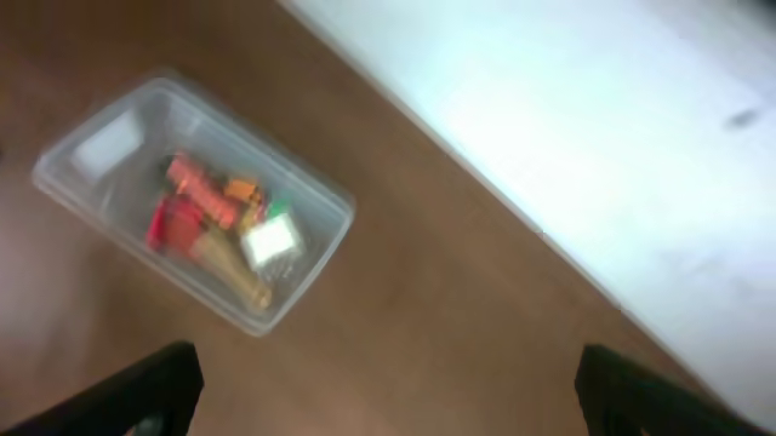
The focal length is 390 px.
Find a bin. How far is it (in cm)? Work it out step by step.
Position in the image: (107, 144)
Endpoints: (89, 119), (315, 276)
Apparent size = √((315 - 89)² + (276 - 119)²) = 275 px
Real size ≈ 32.9 cm
Distance = focal length × real size / apparent size = 390 × 32.9 / 275 = 46.7 cm
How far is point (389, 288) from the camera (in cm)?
57.5
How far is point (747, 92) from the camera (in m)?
0.415
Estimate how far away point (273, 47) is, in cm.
69.9
